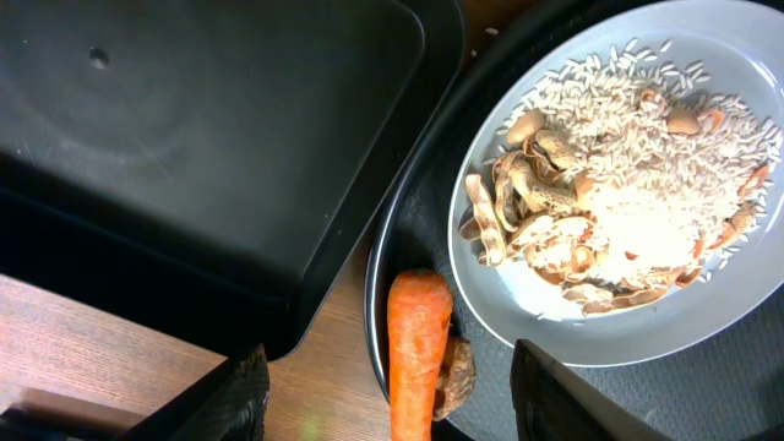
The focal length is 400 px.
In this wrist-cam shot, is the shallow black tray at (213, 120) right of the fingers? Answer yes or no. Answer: no
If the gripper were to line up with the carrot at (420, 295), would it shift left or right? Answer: right
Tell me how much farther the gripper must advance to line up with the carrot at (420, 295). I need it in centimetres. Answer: 8.8 cm
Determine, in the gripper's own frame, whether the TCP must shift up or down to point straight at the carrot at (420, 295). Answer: down
